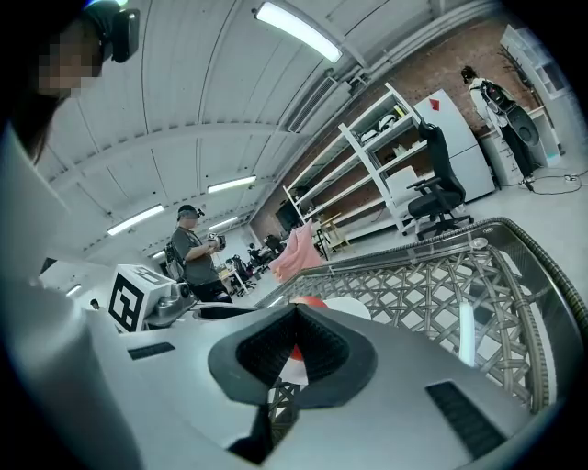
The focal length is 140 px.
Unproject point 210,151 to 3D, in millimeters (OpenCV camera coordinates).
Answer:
(-1571, -1534, 2081)

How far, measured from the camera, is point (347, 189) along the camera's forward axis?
2.38m

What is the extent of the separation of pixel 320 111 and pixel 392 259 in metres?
2.98

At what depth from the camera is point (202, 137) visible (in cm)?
152.7

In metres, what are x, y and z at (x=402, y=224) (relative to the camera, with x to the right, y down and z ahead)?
(1.688, -0.172, 1.882)

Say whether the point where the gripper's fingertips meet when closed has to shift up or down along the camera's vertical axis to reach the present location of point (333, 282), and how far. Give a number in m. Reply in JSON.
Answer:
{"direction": "down", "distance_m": 0.070}

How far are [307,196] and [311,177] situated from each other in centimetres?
65.3

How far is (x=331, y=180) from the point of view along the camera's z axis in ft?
9.32

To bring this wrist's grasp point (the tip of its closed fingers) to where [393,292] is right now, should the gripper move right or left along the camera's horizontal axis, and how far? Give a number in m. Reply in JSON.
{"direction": "right", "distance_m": 0.162}

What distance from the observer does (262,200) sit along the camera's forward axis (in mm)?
5157

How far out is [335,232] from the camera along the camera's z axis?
2.49 meters

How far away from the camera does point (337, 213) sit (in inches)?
131.88

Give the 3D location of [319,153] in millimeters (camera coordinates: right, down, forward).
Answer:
(550, -1972, 3041)

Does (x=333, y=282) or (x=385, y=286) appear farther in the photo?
(x=333, y=282)

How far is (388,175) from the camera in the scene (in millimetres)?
2176

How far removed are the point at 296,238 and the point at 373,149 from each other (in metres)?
2.07

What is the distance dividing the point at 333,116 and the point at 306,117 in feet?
2.29

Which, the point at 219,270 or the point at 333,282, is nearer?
the point at 333,282

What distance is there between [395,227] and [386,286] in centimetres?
257.4

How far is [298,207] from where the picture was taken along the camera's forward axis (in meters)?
3.48

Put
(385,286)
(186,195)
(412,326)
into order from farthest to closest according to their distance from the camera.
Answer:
(186,195)
(385,286)
(412,326)

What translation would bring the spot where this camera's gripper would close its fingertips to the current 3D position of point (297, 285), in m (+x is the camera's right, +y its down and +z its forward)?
(0.010, 0.118, 0.345)

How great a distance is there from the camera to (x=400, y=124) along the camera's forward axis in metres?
1.33

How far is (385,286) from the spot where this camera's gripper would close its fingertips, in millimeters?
196

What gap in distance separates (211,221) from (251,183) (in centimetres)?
205.1

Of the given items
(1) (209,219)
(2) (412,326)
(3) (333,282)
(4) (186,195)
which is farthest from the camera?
(1) (209,219)

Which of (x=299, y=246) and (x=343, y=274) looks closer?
(x=343, y=274)
